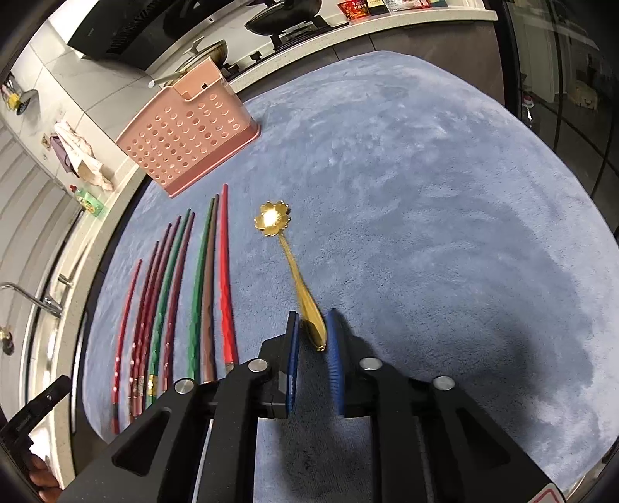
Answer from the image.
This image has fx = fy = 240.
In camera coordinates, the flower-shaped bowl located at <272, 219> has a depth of 17.8 cm.
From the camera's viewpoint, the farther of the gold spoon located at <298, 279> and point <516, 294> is the gold spoon located at <298, 279>.
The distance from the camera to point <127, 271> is 29.7 cm.
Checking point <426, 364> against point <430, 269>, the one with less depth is point <426, 364>.
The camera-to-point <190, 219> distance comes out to 25.4 cm.
